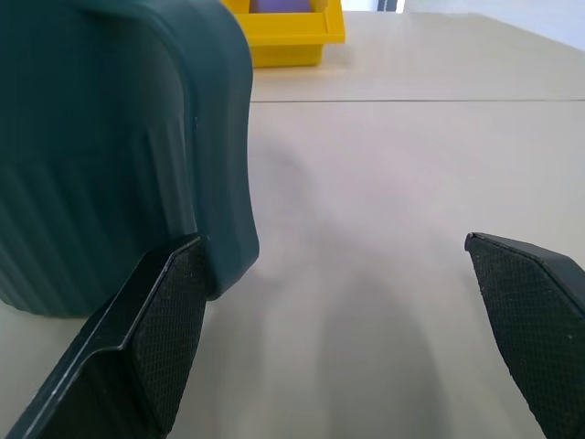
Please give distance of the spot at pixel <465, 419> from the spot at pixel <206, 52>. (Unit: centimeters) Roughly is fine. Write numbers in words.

Ten centimetres

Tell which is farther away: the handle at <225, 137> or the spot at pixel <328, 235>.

The spot at pixel <328, 235>

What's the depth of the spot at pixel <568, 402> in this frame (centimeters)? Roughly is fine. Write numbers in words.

Six centimetres

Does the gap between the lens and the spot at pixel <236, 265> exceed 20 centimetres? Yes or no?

No

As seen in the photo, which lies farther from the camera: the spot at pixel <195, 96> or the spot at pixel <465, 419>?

The spot at pixel <465, 419>

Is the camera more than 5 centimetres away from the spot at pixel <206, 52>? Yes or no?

Yes

